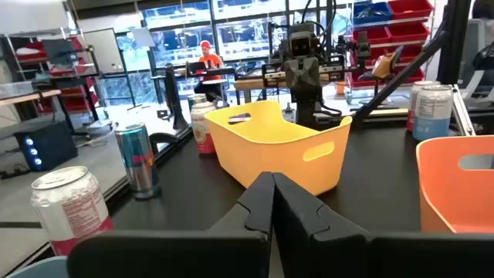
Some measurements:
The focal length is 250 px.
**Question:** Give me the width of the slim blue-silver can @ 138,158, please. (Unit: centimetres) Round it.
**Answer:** 5

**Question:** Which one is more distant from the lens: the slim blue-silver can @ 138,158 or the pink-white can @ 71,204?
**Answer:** slim blue-silver can

